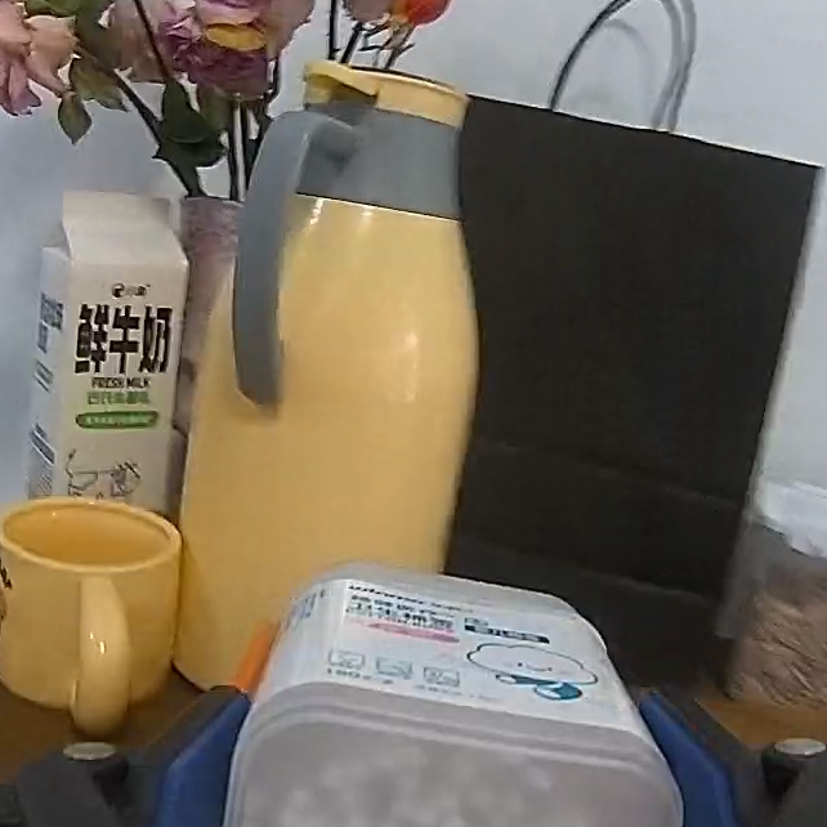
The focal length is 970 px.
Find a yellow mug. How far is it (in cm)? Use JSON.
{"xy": [85, 576], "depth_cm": 40.2}
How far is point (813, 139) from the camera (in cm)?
60.3
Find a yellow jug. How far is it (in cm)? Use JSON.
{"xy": [336, 379], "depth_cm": 42.4}
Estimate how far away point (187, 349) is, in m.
0.550
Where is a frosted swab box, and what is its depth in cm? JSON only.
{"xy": [451, 779], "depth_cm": 11.2}
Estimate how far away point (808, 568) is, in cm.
54.1
